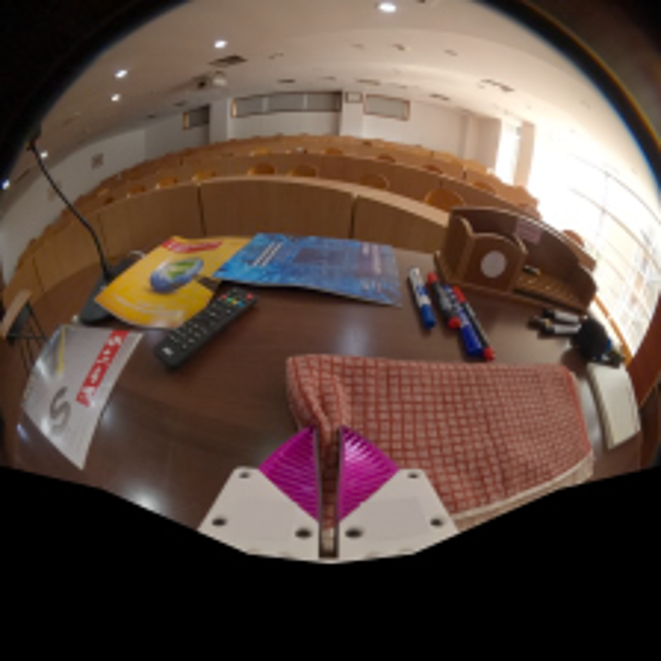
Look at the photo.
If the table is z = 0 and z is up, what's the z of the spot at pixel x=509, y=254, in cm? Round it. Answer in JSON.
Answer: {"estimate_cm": 9}
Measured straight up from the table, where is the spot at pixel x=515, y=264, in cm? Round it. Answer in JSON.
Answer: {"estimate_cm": 7}
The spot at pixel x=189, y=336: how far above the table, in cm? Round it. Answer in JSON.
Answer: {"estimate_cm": 2}
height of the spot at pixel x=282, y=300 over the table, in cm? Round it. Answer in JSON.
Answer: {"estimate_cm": 0}
